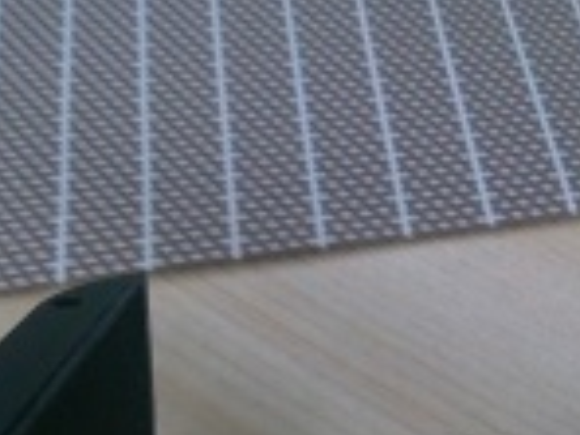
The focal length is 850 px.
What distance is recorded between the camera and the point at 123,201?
0.138 m

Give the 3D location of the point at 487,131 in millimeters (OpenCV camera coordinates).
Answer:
(33, -14, 141)

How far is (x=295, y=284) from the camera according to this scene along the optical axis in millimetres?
129

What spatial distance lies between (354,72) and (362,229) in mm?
32

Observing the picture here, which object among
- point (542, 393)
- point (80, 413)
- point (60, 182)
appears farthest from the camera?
point (60, 182)

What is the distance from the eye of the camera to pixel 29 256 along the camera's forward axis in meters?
0.134

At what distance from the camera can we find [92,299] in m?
0.085

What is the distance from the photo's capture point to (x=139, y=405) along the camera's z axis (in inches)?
3.46

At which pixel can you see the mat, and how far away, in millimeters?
(182,29), 156 millimeters

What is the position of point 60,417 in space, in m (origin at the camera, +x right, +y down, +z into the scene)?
(-0.018, 0.016, 0.070)

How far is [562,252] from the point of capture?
12.9cm

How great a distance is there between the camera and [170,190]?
0.454ft

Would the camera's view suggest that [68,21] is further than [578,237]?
Yes

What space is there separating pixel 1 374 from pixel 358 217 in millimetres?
72

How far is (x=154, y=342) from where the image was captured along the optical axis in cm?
12.6

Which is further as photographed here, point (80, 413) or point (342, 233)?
point (342, 233)

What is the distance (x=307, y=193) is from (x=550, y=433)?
5.2cm

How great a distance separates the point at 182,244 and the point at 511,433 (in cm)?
5.7
